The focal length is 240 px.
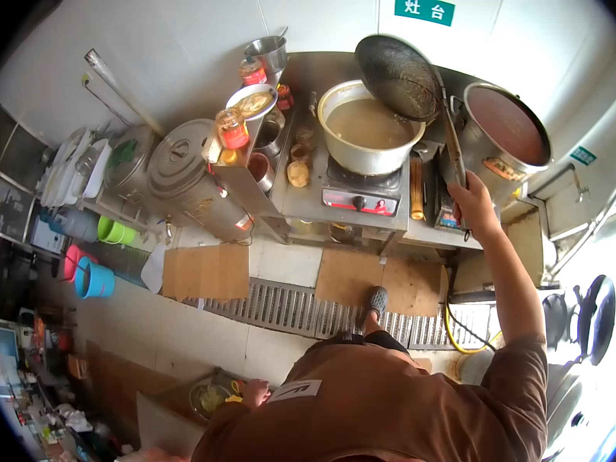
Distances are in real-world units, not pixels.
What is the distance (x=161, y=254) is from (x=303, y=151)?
143.2 centimetres

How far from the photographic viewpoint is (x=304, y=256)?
1.458 meters

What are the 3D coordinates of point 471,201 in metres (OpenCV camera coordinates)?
(0.266, -0.051, 0.321)

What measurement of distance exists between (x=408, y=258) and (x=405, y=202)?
22.46 inches

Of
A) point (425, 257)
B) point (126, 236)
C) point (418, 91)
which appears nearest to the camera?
point (418, 91)

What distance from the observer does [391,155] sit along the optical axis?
659mm

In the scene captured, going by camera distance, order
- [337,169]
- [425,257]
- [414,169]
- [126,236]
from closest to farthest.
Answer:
[337,169] < [414,169] < [425,257] < [126,236]

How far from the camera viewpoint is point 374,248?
53.60 inches

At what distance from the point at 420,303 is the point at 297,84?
1.344 metres

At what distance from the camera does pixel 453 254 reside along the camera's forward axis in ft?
4.067

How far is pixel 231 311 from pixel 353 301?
30.66 inches

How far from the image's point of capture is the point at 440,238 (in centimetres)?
90.2

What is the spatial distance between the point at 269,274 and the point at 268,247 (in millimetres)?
176

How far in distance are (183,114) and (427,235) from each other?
1330 mm

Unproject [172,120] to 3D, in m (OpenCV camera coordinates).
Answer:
(-0.705, -0.575, 0.989)

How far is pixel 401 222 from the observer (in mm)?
842

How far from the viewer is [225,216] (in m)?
1.134

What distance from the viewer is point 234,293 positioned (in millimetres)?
1450

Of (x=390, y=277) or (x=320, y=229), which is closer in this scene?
(x=390, y=277)

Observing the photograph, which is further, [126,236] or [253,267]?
[126,236]

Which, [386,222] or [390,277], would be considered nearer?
[386,222]

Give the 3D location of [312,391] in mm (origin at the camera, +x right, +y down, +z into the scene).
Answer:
(4, 204, 254)

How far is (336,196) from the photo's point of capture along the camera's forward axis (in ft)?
2.769
